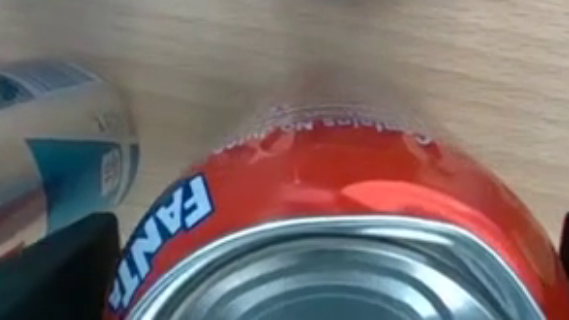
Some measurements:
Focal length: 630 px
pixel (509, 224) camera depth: 3.0 inches
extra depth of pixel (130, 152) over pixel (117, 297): 4.2 inches
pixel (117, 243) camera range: 4.3 inches
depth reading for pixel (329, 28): 7.3 inches
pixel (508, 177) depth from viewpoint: 7.4 inches
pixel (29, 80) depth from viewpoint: 6.3 inches
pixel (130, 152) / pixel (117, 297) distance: 4.4 inches
